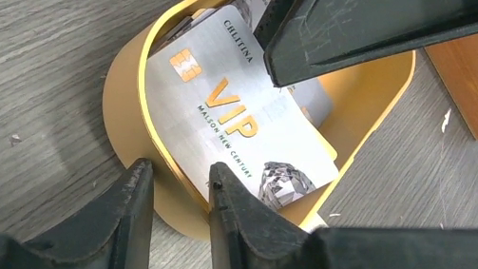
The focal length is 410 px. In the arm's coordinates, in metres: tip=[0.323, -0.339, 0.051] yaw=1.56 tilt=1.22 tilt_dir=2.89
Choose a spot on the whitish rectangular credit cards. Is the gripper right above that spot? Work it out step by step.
Whitish rectangular credit cards: at (239, 118)
Where the gripper would land: (179, 169)
Error right in the picture ≈ 0.021 m
Error up in the picture ≈ 0.020 m
Picture right, in the arm's axes = (cos(yaw), sin(yaw)) = (cos(1.56), sin(1.56)) = (0.011, 1.000)
Picture up, in the arm's axes = (-sin(yaw), cos(yaw)) = (-1.000, 0.011)
Move = error right × picture right + error up × picture up = 0.021 × (0.011, 1.000) + 0.020 × (-1.000, 0.011) = (-0.020, 0.021) m
Goal = tip + move = (0.323, -0.339) + (-0.020, 0.021) = (0.303, -0.318) m
Length of the move = √((-0.020)² + 0.021²) = 0.029 m
Lined up (within 0.02 m)? 0.029 ≥ 0.02, so no
